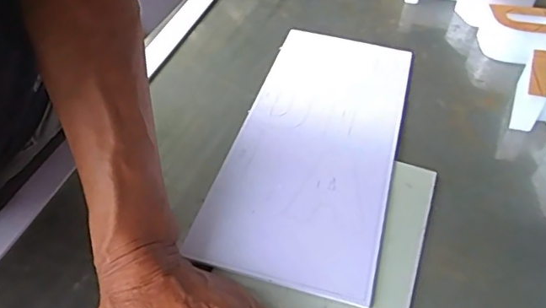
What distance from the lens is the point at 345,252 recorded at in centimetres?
38.8

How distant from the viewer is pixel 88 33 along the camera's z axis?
0.31 m

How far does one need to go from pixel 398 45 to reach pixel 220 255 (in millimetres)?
351

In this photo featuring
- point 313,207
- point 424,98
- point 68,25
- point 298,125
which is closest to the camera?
point 68,25

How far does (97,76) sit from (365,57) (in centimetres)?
34.6

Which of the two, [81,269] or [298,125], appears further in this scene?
[298,125]

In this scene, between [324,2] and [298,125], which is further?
[324,2]

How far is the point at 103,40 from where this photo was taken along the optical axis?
315 millimetres

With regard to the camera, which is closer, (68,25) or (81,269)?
(68,25)

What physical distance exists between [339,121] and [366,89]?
0.06 metres

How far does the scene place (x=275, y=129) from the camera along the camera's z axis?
48.7cm

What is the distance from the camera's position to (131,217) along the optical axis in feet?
1.07

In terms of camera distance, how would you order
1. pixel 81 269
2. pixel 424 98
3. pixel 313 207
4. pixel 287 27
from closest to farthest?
pixel 81 269 < pixel 313 207 < pixel 424 98 < pixel 287 27

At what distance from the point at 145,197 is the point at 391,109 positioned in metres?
0.28

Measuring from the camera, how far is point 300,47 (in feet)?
1.94

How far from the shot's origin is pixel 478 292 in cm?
38.3

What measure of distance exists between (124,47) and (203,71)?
0.23 meters

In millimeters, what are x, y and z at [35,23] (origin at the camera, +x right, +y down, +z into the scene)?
(-145, -80, 313)

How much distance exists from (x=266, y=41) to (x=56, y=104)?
32.4cm

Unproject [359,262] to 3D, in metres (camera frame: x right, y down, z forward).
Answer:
(0.063, 0.078, 0.383)

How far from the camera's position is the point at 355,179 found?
44.1 cm

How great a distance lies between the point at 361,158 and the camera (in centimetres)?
46.3

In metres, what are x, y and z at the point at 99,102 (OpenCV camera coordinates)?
(-0.107, -0.032, 0.318)
